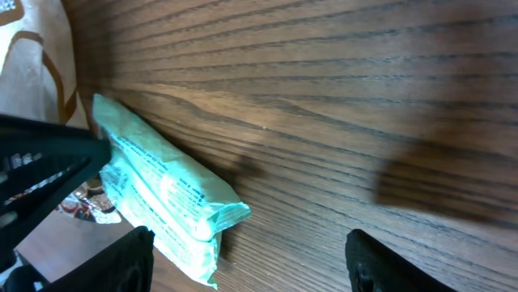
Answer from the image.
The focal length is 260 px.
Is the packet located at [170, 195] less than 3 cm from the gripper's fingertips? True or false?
False
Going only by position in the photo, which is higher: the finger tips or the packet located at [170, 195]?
The packet located at [170, 195]
